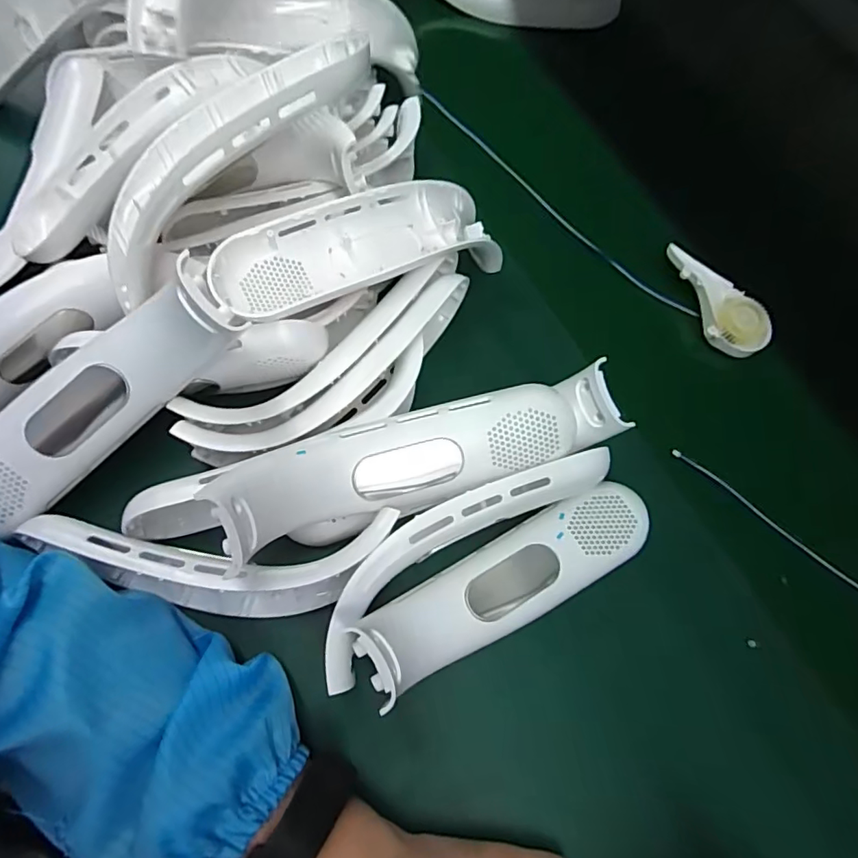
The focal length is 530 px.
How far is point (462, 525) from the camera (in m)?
0.27
